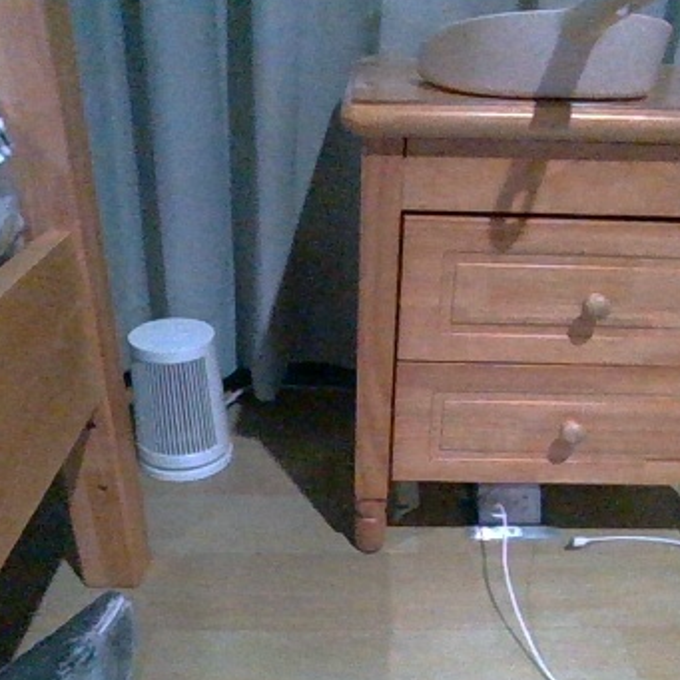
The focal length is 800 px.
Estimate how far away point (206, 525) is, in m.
1.00
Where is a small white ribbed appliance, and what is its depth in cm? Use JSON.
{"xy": [182, 419], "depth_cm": 99.0}
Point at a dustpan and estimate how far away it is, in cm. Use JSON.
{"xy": [589, 50], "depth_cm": 66.7}
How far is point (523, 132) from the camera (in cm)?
68.3
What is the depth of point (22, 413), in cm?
55.9
